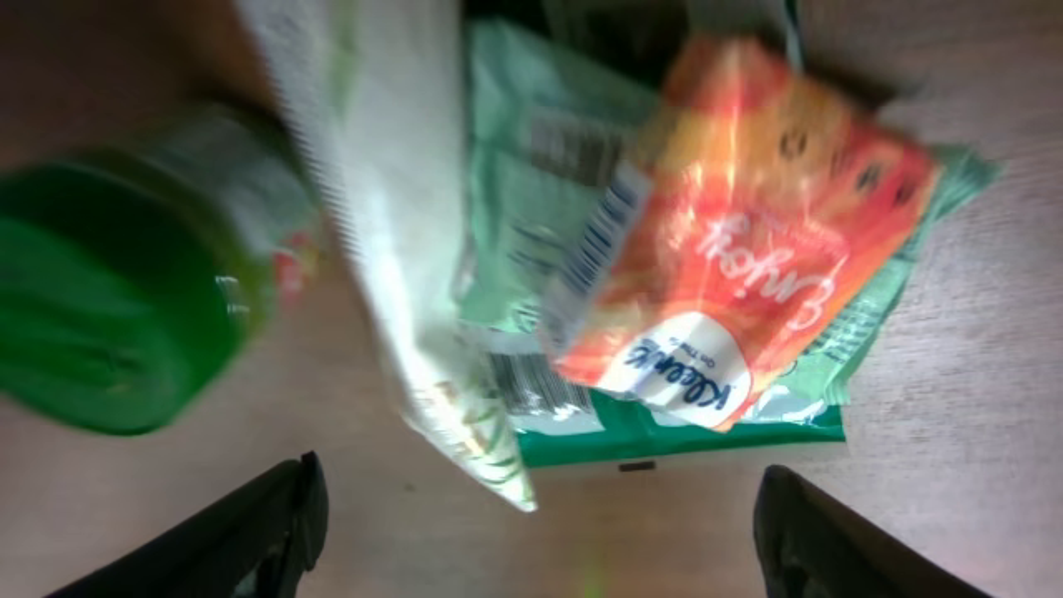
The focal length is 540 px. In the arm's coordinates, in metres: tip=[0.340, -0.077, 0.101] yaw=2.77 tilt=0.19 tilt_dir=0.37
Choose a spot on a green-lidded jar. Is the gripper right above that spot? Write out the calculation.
Green-lidded jar: at (160, 226)
Going straight down, the gripper lands at: (550, 358)
Offset right in the image ≈ -0.091 m
Offset up in the image ≈ 0.028 m
Image right, in the arm's axes = (cos(yaw), sin(yaw)) = (cos(2.77), sin(2.77)) = (-0.932, 0.363)
Image up, in the arm's axes = (-sin(yaw), cos(yaw)) = (-0.363, -0.932)
Move = offset right × image right + offset up × image up = -0.091 × (-0.932, 0.363) + 0.028 × (-0.363, -0.932) = (0.075, -0.059) m
Target = tip + move = (0.340, -0.077) + (0.075, -0.059) = (0.415, -0.136) m
Distance to move = √(0.075² + (-0.059)²) = 0.095 m
Lined up (within 0.02 m)? 0.095 ≥ 0.02, so no
